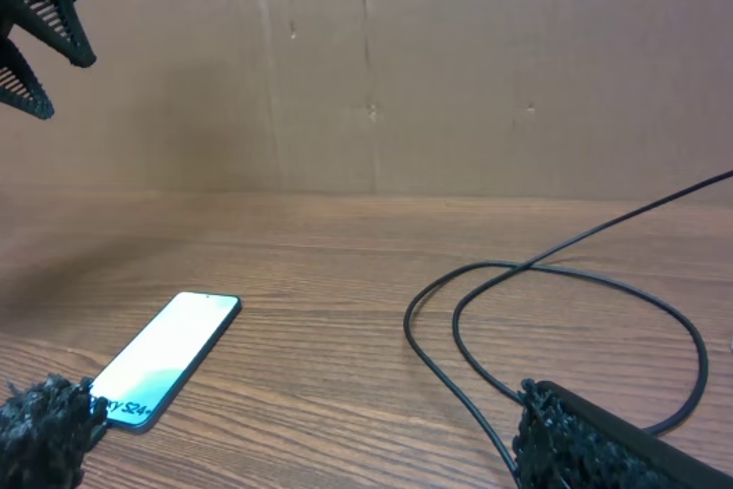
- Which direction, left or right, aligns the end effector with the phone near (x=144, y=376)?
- left
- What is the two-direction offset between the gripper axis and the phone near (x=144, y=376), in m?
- 0.134 m to the left, then 0.181 m down
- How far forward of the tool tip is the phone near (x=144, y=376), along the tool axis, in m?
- 0.210 m
